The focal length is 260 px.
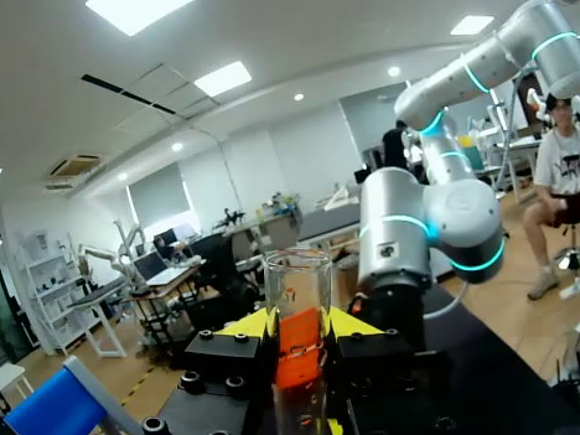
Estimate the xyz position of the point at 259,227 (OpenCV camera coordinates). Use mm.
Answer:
(-490, 162, 4247)

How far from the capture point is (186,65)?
84.66 inches

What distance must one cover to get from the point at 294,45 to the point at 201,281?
294.1 cm

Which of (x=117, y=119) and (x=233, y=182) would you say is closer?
(x=117, y=119)

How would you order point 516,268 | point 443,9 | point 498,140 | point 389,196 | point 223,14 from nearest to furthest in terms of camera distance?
point 389,196
point 516,268
point 223,14
point 443,9
point 498,140

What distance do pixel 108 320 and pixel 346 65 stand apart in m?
5.753

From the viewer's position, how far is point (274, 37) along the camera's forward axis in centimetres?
222.3

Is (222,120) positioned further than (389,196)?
Yes

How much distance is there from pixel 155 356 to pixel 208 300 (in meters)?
1.356

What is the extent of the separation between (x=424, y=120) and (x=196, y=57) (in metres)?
2.403

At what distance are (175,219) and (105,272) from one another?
6.205ft

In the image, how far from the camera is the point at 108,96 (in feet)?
6.427

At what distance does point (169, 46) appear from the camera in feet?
5.672

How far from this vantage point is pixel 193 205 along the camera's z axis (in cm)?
519.9

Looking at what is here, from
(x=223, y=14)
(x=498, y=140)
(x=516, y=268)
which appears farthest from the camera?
(x=498, y=140)

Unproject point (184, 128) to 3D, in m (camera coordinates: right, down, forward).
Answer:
(-1.603, -1.334, 3.584)

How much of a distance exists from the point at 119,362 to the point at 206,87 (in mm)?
3330

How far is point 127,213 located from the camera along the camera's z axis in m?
5.383

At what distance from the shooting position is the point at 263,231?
4.246m

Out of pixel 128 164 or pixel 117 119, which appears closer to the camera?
pixel 117 119

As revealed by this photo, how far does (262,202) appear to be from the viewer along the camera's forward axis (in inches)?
202.83

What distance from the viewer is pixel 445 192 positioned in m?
0.314

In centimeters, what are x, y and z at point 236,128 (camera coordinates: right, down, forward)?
(-101.6, -166.6, 467.0)
